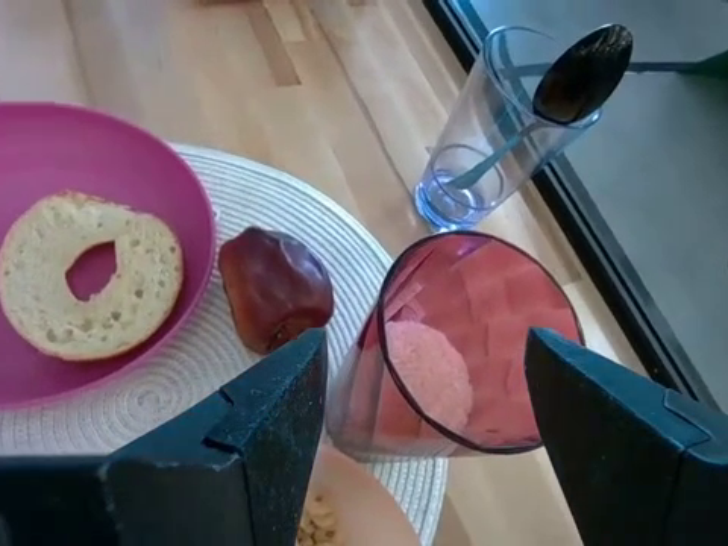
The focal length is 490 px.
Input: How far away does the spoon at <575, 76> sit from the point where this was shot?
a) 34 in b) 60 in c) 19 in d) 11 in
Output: d)
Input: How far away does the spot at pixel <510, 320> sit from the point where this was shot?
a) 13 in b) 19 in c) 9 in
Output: c)
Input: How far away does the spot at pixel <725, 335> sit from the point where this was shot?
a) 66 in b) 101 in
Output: a)
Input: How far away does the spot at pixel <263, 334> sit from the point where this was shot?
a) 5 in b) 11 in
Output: b)
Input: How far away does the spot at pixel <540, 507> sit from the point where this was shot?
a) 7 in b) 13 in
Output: b)
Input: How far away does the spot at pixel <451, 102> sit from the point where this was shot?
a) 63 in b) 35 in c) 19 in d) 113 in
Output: c)
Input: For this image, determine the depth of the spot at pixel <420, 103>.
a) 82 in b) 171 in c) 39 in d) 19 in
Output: d)
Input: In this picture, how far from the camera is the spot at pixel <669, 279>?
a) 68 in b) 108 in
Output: a)
